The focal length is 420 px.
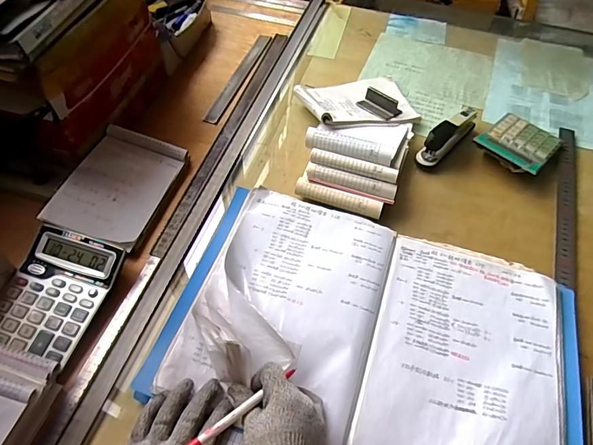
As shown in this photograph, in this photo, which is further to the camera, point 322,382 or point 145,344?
point 145,344

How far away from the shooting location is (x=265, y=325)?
46.0cm

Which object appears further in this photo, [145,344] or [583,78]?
[583,78]

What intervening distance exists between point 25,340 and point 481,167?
2.377 ft

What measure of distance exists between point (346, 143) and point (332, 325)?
27.7cm

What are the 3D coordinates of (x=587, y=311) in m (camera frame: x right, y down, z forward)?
(0.399, 0.122, 0.573)

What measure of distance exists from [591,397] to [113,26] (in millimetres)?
809

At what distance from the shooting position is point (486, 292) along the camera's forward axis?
0.551 metres

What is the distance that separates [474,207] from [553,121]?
0.961 ft

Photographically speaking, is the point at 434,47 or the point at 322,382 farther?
the point at 434,47

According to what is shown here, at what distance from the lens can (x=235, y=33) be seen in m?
0.927

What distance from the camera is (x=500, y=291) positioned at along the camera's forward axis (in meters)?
0.551

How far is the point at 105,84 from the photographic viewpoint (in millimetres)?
647

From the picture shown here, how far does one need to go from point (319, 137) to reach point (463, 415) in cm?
41.4

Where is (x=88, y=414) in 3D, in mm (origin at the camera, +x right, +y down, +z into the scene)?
(-238, 220, 478)

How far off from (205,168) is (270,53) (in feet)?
1.133

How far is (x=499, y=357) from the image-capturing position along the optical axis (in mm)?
501

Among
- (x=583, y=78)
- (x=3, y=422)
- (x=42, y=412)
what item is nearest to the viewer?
(x=3, y=422)

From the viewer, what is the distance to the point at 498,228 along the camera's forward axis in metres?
0.641

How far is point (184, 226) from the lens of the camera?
62.6cm

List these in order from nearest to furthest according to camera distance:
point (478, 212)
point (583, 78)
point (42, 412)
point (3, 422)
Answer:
point (3, 422)
point (42, 412)
point (478, 212)
point (583, 78)

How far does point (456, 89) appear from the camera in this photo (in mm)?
837

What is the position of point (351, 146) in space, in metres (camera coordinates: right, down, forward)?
(0.084, -0.114, 0.632)
